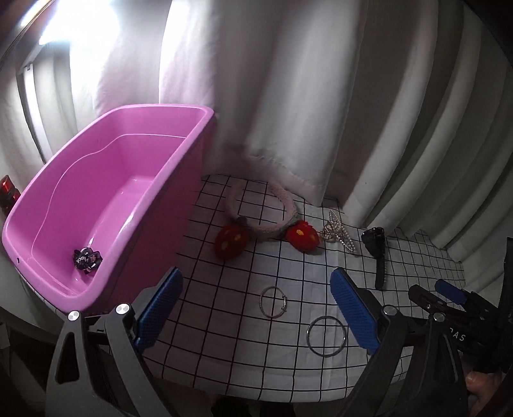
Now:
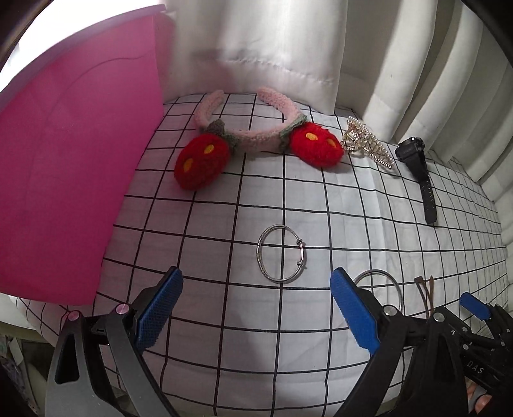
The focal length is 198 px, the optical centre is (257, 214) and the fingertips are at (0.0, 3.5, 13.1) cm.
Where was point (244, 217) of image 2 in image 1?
[253, 279]
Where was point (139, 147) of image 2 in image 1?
[184, 218]
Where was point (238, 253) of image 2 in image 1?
[248, 299]
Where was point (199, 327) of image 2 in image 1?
[223, 338]
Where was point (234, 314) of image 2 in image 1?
[244, 332]
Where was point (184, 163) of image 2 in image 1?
[221, 243]
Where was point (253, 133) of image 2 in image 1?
[264, 228]
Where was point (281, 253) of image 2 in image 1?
[273, 301]
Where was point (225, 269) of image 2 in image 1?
[241, 307]
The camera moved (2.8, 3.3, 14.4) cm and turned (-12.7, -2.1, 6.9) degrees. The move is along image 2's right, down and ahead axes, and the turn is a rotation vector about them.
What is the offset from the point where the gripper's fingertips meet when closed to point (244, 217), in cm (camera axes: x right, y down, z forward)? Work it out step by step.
In image 1: (253, 279)
Lens distortion: too large to triangulate
Estimated depth ≈ 19.3 cm
Right of the camera = (x − centre x) × depth ÷ focal length = (244 − 257) × 19.3 ÷ 198 = -1.3 cm
Down from the camera = (y − centre y) × depth ÷ focal length = (217 − 214) × 19.3 ÷ 198 = 0.3 cm
Offset = (right, down, depth) − fingertips = (-1.3, 0.3, 19.3) − (0.0, 3.5, 13.1) = (-1.3, -3.2, 6.2) cm
Is that point where the fingertips would close? no
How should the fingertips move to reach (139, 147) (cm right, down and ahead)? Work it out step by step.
In image 1: (184, 218)
Lens distortion: too large to triangulate
Estimated depth ≈ 21.1 cm
Right of the camera ≈ -15.2 cm
Down from the camera ≈ -8.6 cm
Offset = (right, down, depth) − fingertips = (-15.2, -8.6, 21.1) − (0.0, 3.5, 13.1) = (-15.2, -12.1, 8.0) cm
Is that point where the fingertips would close? no
